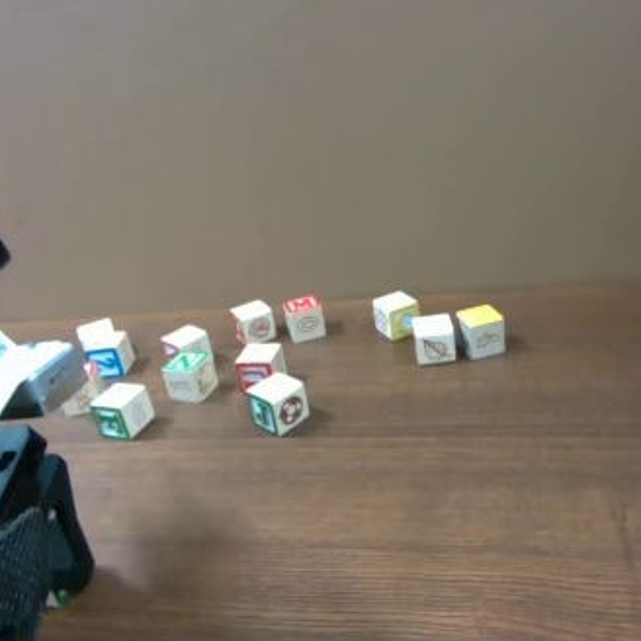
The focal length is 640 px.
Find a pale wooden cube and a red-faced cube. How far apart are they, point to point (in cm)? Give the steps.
Pale wooden cube: pixel (276, 395), depth ≈ 44.2 cm
Red-faced cube: pixel (258, 360), depth ≈ 48.9 cm
Gap in the image plane ≈ 2.9 cm
Depth gap = 48.9 - 44.2 = 4.7 cm
Straight-line distance = √(gap in the image plane² + depth gap²) = √(2.9² + 4.7²) = 5.5 cm
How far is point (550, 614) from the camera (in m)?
0.289
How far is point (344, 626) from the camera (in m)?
0.298
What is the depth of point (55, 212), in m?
0.650
